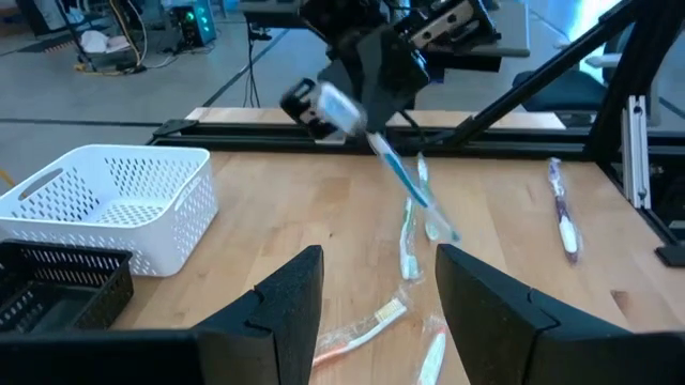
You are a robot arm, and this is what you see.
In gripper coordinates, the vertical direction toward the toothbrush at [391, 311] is down.
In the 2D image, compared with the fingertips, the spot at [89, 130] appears higher.
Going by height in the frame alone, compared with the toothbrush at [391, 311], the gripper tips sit higher.
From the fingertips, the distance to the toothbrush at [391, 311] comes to 9.4 inches.
